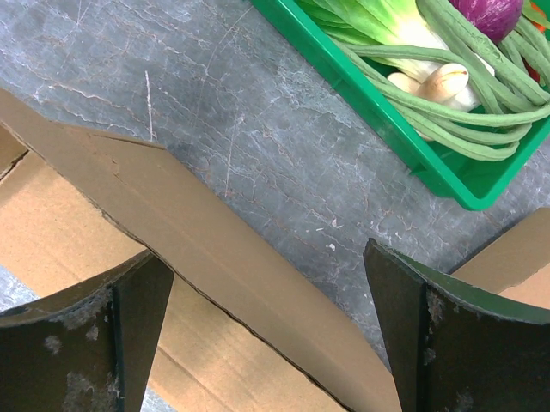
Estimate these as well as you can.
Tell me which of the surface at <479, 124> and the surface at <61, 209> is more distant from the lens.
the surface at <479, 124>

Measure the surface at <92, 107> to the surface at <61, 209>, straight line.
219 mm

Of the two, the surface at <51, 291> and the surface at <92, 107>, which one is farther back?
the surface at <92, 107>

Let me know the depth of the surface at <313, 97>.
353 mm

